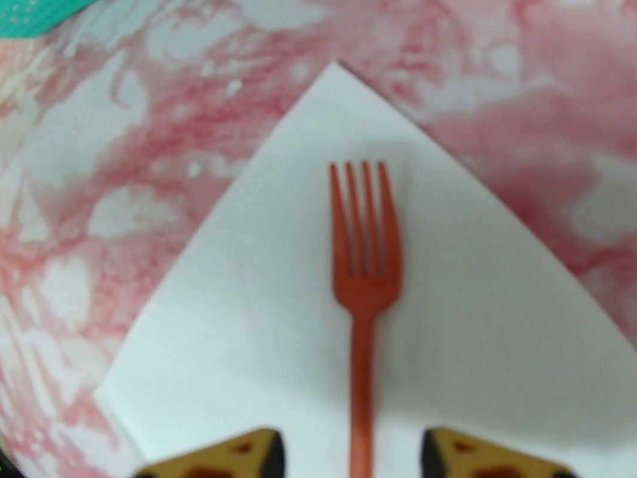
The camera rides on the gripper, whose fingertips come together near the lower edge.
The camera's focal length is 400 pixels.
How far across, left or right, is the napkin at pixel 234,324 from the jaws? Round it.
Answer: Estimate: 0.05m to the left.
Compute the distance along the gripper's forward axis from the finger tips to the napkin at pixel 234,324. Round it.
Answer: Looks like 0.06m.
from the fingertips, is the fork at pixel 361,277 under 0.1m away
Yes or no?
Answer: Yes.
